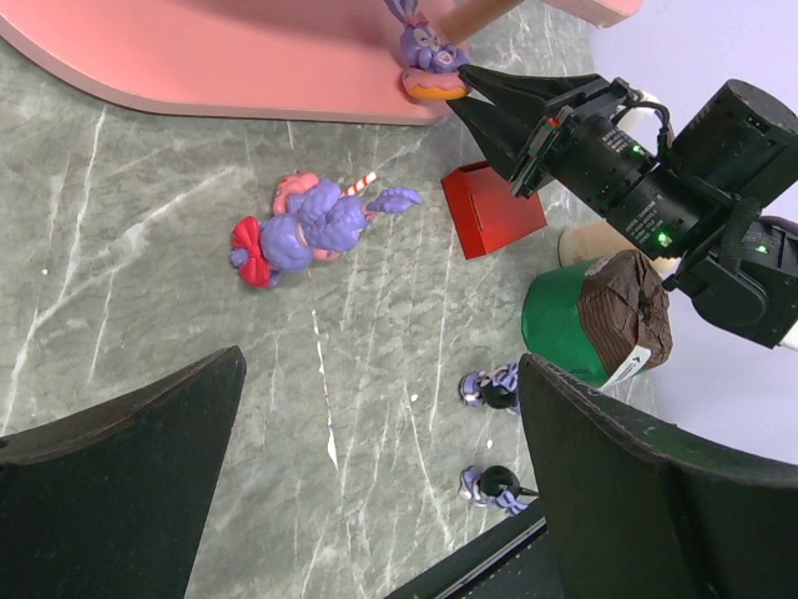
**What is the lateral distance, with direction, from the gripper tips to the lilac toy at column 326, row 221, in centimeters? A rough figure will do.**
left: 4

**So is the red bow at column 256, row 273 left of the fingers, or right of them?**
left

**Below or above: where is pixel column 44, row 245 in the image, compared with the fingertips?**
above

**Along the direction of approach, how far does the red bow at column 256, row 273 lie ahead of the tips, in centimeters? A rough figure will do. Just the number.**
12

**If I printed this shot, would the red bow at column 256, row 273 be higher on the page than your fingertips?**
yes

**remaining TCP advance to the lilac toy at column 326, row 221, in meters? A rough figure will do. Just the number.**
0.13

